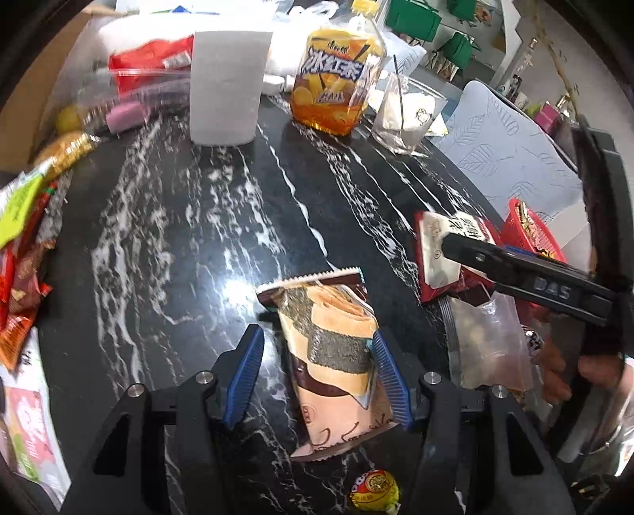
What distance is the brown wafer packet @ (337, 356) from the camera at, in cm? 10.5cm
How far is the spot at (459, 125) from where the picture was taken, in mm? 510mm
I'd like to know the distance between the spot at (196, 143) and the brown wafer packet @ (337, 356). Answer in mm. 247mm
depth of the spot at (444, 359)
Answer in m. 0.157m
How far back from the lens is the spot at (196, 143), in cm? 21.3cm
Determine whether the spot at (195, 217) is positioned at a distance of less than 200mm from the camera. Yes
